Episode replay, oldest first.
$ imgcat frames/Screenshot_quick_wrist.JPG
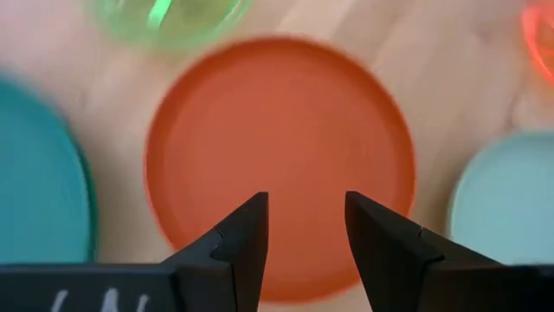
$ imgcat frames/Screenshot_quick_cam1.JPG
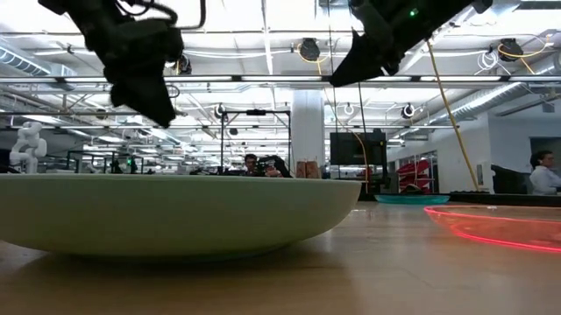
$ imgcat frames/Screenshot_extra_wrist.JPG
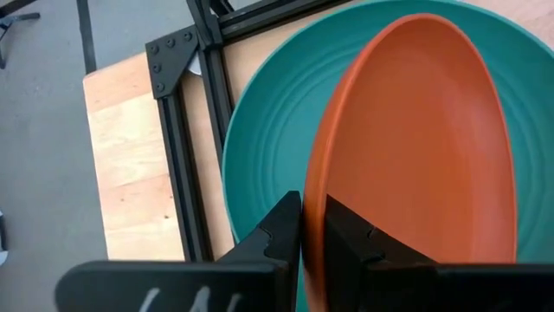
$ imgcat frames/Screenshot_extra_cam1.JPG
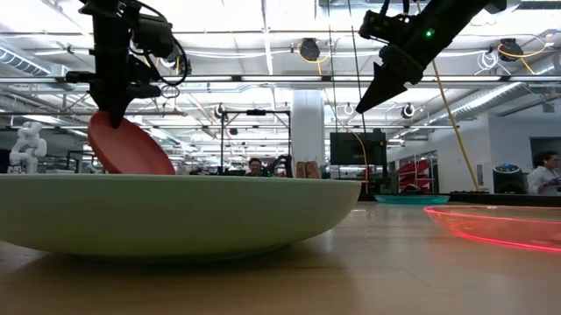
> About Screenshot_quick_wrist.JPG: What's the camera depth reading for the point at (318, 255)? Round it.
The distance between the camera and the point at (318, 255) comes out to 21 centimeters.
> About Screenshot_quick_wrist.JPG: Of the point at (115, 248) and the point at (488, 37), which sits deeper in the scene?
Comparing the point at (488, 37) and the point at (115, 248), the more distant object is the point at (488, 37).
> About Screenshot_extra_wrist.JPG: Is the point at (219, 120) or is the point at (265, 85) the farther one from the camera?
Of the point at (219, 120) and the point at (265, 85), the camera is farther from the point at (219, 120).
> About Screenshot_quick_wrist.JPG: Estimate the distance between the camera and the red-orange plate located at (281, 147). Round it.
The camera sees the red-orange plate located at (281, 147) at a depth of 23 centimeters.
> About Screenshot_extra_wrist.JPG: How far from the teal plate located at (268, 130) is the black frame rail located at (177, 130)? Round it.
The 3D distance between the black frame rail located at (177, 130) and the teal plate located at (268, 130) comes to 10 centimeters.
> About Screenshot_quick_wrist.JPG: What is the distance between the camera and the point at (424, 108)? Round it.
The camera is separated from the point at (424, 108) by 27 centimeters.
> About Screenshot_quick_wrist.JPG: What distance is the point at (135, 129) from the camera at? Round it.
The point at (135, 129) lies at roughly 22 centimeters from the camera.
